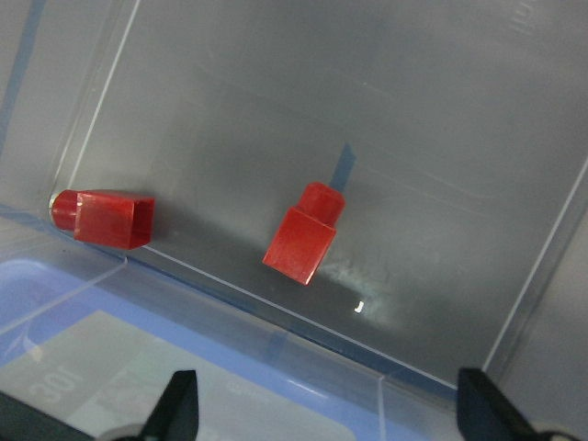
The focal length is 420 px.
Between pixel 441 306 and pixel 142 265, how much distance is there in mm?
205

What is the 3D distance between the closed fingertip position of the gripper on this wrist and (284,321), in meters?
0.133

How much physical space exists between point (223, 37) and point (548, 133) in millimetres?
217

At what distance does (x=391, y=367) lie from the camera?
0.945ft

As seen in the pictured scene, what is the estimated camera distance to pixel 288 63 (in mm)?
276

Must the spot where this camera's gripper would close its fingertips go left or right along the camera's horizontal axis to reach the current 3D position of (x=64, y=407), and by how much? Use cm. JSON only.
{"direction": "left", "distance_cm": 11.1}

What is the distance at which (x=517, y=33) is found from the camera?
263 mm

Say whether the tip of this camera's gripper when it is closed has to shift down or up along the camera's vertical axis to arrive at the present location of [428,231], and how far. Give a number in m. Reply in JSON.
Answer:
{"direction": "up", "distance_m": 0.051}

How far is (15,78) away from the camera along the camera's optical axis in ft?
0.960

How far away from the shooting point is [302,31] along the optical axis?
274 mm

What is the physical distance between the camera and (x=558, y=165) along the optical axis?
26.8 centimetres

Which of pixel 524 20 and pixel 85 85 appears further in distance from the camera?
pixel 85 85

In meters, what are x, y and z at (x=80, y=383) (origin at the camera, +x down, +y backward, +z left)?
(0.076, -0.197, 0.101)

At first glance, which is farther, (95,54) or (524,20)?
(95,54)

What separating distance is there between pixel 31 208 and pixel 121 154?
7.8cm

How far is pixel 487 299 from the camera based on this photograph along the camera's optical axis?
0.279 meters

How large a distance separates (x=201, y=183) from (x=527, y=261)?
0.220 metres

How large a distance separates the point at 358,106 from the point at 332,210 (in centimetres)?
7.4

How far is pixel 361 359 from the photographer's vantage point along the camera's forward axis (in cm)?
28.9

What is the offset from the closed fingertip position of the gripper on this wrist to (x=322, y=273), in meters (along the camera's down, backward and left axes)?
(-0.023, -0.126, -0.005)

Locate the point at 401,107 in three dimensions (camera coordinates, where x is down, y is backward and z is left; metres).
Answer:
(-0.072, -0.273, -0.067)

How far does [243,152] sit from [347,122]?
0.233 ft

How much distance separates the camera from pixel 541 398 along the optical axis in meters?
0.281

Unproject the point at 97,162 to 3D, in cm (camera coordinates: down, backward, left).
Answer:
(-4.0, -29.2, 13.7)
